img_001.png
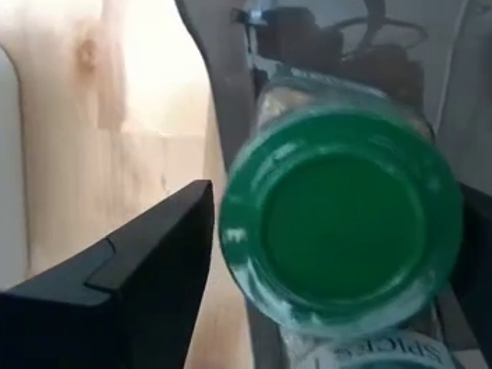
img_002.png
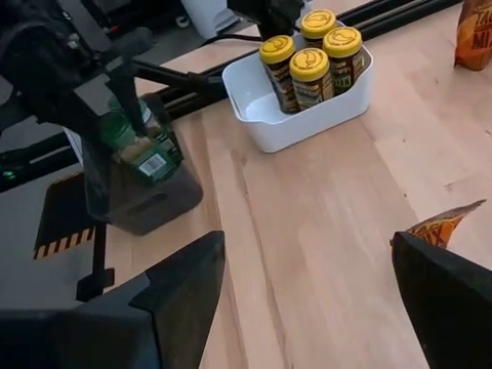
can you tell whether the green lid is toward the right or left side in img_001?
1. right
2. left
1. right
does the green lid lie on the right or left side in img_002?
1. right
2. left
2. left
